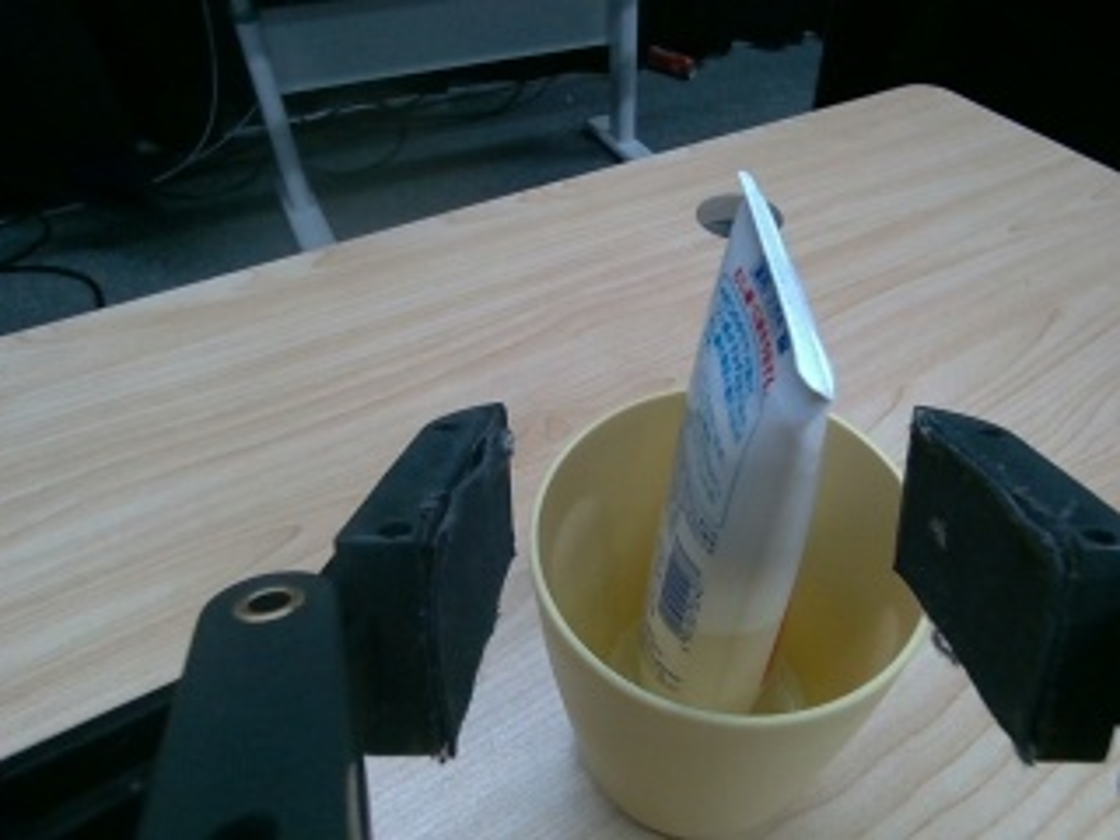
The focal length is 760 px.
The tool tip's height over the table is 6 inches.
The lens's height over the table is 9 inches.
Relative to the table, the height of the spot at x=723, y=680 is 2 inches.
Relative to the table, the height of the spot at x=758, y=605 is 4 inches.
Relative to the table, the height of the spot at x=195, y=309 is 0 inches.
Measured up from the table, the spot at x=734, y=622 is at 3 inches.
